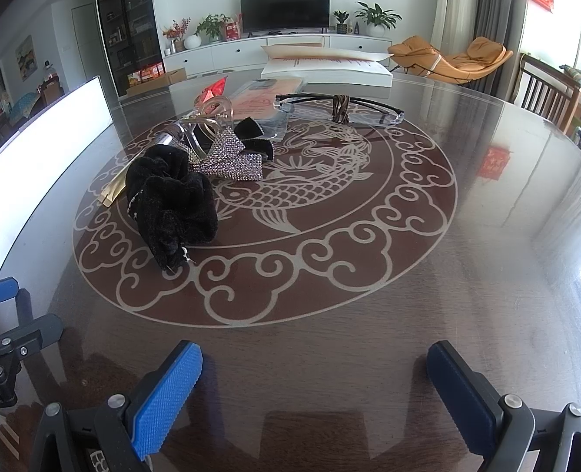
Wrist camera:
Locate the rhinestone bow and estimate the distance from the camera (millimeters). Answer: (232,159), 189 mm
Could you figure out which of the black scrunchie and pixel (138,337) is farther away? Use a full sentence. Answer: For the black scrunchie versus pixel (138,337), the deeper object is the black scrunchie.
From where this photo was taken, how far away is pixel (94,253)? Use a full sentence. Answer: Relative to the camera, pixel (94,253) sits at a depth of 166 mm.
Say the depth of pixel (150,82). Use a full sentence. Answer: The z-distance from the camera to pixel (150,82) is 2252 mm.
